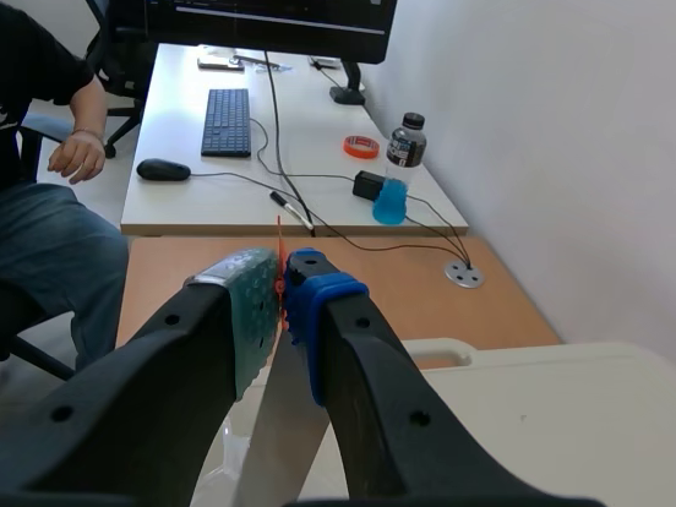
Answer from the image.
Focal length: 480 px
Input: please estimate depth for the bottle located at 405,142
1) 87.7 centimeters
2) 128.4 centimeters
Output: 1
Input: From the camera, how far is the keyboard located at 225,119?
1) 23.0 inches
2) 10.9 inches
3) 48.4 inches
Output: 3
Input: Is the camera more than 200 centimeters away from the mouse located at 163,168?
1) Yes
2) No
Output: 2
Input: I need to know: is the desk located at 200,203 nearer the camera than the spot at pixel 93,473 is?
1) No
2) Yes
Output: 1
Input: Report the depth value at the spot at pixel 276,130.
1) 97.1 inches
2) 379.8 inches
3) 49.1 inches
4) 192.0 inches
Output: 3
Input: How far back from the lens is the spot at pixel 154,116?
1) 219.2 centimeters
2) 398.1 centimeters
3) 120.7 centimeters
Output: 3
